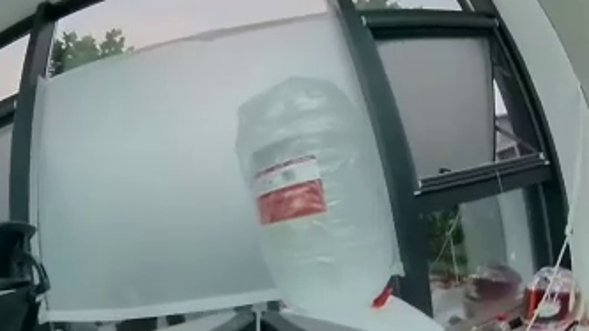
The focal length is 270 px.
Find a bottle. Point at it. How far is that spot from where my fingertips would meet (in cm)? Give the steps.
Where the fingertips would meet: at (241, 301), depth ≈ 10.7 cm
Bottle: at (306, 144), depth ≈ 46.3 cm
Forward = object depth - fingertip depth = 46.3 - 10.7 = 35.6 cm
Right of the fingertips ≈ 9.3 cm
Down from the fingertips ≈ -10.9 cm
Distance = sqrt(forward^2 + right^2 + down^2) = sqrt(35.6^2 + 9.3^2 + (-10.9)^2) = 38.4 cm
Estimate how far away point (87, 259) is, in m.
1.050
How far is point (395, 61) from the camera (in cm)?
117.1
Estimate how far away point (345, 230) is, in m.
0.434
